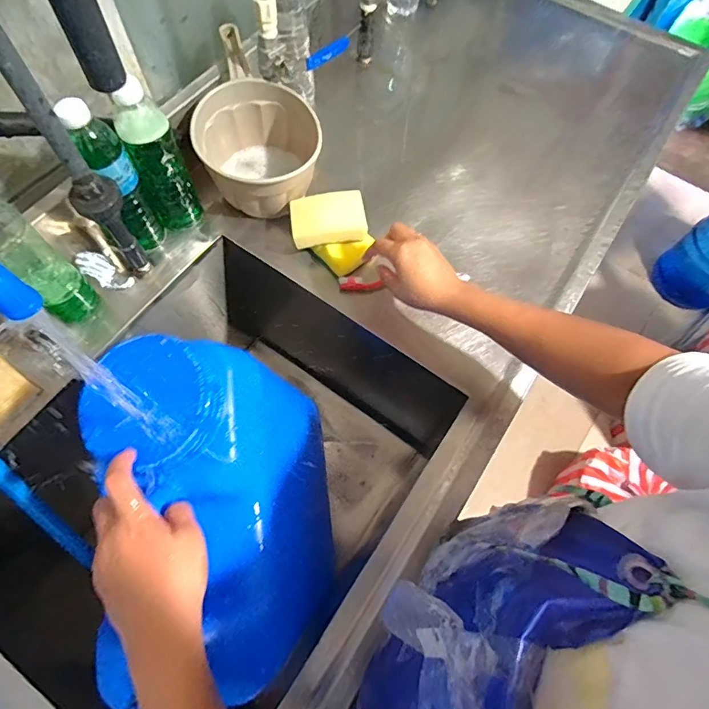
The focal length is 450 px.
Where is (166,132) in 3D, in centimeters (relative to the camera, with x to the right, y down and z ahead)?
(-22.7, -26.9, 54.1)

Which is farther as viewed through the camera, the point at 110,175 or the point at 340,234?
the point at 340,234

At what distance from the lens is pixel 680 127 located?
220.6 cm

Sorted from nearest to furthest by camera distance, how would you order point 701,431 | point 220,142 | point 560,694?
point 560,694 → point 701,431 → point 220,142

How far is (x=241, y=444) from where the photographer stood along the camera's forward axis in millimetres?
419

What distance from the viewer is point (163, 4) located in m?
0.626

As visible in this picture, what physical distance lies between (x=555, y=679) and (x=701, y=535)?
0.341 ft

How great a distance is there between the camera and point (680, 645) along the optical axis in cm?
19.5

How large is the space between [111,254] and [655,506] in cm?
69.5

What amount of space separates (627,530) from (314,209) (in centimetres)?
51.8

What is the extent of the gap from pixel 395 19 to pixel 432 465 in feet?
2.864

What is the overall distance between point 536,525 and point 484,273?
1.489ft

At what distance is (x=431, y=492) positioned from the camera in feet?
1.765

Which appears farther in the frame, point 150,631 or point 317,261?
point 317,261

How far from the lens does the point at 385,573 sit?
0.501 m

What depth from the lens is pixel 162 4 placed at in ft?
2.047

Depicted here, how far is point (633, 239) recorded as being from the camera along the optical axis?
1.822 metres

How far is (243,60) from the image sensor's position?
64.0cm

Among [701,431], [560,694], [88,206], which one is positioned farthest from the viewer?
[88,206]

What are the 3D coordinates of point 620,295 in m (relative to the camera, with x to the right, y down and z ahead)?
(0.997, -0.221, 1.675)

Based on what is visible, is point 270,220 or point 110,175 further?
point 270,220

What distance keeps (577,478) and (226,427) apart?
3.757 ft

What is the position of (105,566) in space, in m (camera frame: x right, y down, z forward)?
(-0.180, 0.153, 0.324)
